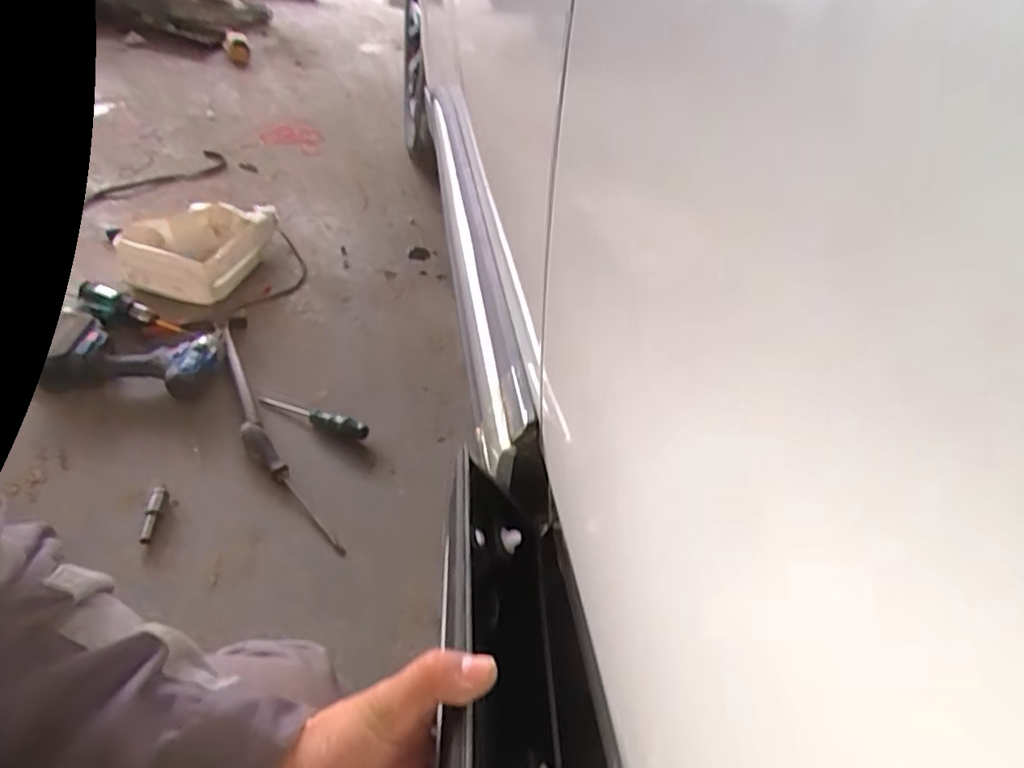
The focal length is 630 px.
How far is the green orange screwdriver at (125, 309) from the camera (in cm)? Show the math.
Edge pixels: (79, 285), (186, 331)
Actual size parallel to the image plane ~ 20.5 cm
Size in pixels = sqrt((186 - 79)**2 + (331 - 285)**2) = 116 px
Depth = focal length * actual size / size in pixels = 630 * 20.5 / 116 = 111.3 cm
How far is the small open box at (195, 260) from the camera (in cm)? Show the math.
Edge pixels: (111, 241), (265, 249)
Actual size parallel to the image plane ~ 30.4 cm
Size in pixels = sqrt((265 - 111)**2 + (249 - 241)**2) = 154 px
Depth = focal length * actual size / size in pixels = 630 * 30.4 / 154 = 124.4 cm
